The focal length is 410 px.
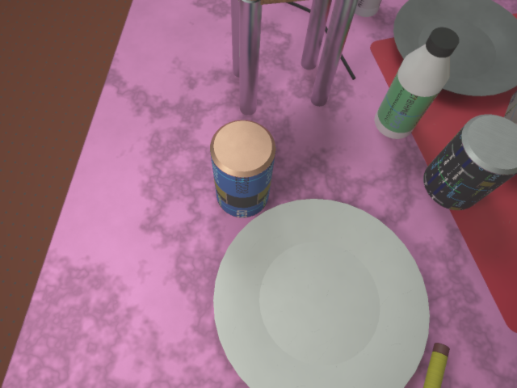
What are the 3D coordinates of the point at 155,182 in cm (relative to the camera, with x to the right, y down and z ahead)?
(-13.1, -1.5, 52.2)

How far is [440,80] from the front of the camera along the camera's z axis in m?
0.46

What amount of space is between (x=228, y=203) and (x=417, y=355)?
0.857 feet

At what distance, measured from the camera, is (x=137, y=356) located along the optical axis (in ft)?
1.44

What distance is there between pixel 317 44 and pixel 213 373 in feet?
1.42

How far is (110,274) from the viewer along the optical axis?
0.47 metres

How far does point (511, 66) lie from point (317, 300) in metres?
0.45

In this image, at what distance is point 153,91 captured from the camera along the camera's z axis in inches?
22.75

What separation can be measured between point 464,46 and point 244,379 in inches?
22.40

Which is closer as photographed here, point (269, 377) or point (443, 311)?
point (269, 377)

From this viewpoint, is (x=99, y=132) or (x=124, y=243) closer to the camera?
(x=124, y=243)

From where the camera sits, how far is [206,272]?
0.48 meters

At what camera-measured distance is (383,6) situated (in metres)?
0.66

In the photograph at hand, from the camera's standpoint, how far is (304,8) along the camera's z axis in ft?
2.12

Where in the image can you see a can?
(242, 166)

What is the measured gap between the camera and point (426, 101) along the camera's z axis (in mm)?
485

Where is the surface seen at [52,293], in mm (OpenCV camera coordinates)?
(-232, 112, 463)

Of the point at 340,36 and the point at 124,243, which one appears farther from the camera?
the point at 124,243
